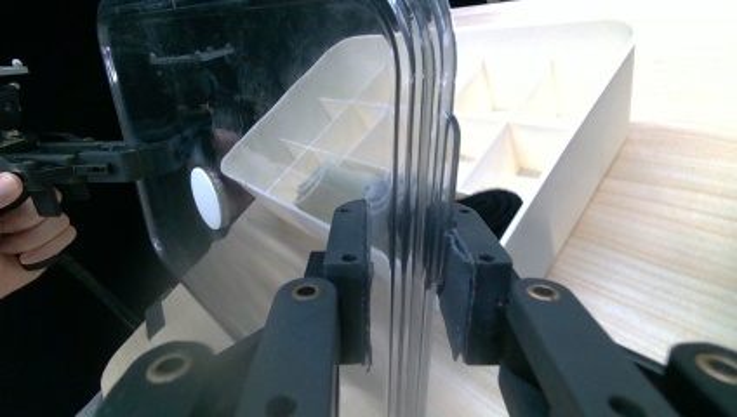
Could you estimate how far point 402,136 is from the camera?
78 mm

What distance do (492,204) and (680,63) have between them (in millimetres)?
218

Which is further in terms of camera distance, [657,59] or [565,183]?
[657,59]

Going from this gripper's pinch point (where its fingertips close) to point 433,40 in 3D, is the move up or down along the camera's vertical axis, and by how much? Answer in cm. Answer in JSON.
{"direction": "up", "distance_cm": 4.0}

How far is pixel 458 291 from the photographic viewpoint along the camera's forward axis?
0.258ft

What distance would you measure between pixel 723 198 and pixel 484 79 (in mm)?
177

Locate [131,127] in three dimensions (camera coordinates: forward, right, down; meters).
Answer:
(0.296, -0.187, -0.063)

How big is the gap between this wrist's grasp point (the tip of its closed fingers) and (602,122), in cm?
16.0

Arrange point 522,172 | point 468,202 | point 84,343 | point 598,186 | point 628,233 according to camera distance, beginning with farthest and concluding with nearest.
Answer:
point 84,343 > point 522,172 > point 598,186 > point 628,233 > point 468,202

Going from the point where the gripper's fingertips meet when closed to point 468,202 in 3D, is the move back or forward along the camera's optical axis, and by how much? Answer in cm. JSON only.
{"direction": "forward", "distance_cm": 7.9}

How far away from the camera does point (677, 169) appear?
0.741 ft

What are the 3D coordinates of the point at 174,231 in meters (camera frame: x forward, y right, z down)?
(0.315, -0.162, 0.021)

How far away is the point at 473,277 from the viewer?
0.237 feet

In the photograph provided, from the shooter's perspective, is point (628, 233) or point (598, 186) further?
point (598, 186)

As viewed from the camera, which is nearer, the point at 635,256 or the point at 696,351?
the point at 696,351

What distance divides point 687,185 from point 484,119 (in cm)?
12.3

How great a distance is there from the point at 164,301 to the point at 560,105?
41.9 centimetres

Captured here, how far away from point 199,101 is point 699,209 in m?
0.307

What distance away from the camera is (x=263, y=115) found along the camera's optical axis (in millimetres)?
209

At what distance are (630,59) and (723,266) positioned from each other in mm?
116

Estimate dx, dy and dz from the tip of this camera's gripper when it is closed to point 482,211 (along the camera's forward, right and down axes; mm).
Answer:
(70, 47, -5)

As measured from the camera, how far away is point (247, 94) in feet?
0.692

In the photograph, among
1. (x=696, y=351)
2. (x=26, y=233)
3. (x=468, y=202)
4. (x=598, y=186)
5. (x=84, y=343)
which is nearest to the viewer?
(x=696, y=351)

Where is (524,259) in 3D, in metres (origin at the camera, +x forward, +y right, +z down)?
(0.185, 0.077, 0.026)

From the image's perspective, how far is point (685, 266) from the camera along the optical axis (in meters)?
0.191

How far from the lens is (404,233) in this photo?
84 millimetres

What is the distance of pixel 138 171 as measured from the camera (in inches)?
11.48
